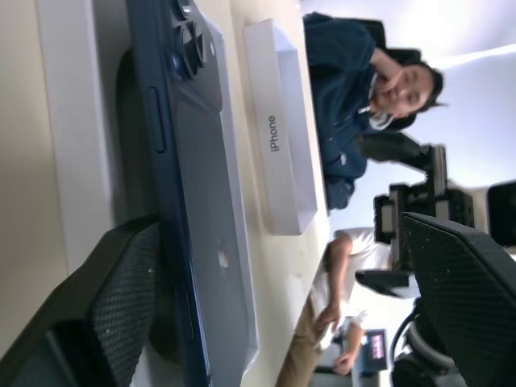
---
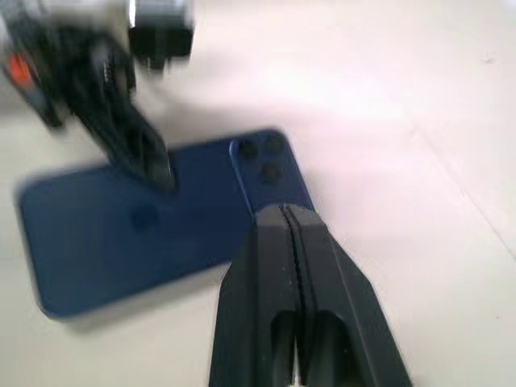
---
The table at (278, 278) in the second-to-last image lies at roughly 31.4 cm from the camera.
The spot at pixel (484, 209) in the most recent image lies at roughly 24.3 cm from the camera.
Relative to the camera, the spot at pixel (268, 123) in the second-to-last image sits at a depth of 30.7 cm.
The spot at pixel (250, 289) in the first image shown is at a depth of 21.2 cm.
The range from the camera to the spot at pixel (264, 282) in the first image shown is 27.5 cm.
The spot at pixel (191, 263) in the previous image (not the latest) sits 8.8 cm from the camera.
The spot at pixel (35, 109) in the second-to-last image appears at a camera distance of 8.6 cm.
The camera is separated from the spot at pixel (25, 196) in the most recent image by 16.3 cm.
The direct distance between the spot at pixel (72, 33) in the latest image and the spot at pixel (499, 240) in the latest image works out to 30.0 cm.
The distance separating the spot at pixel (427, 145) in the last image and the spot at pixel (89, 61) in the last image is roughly 26.8 cm.
